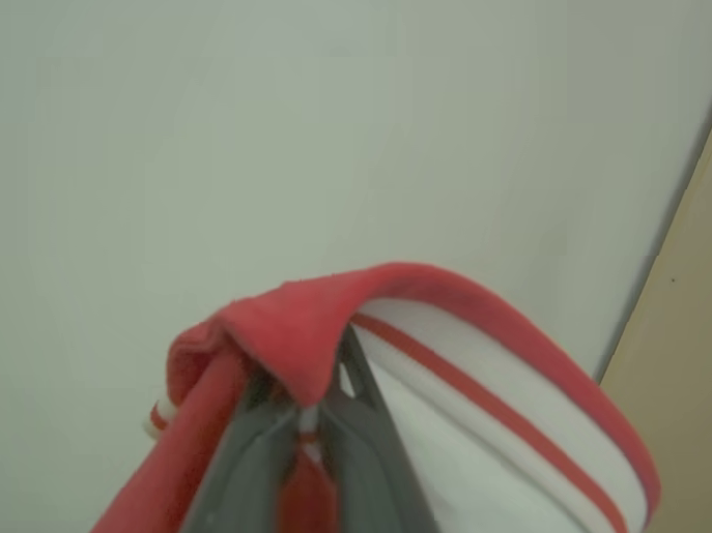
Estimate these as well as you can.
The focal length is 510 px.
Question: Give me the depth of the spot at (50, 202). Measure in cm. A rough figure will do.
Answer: Looks like 36 cm.

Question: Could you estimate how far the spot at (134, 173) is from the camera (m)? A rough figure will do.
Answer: I'd say 0.39 m.

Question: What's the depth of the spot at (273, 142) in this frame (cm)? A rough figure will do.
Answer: Maybe 45 cm.

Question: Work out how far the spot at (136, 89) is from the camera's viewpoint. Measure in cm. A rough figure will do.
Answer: Estimated at 38 cm.

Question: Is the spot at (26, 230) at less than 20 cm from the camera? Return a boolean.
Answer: False

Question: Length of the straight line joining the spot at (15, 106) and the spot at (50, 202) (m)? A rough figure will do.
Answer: That's roughly 0.07 m.

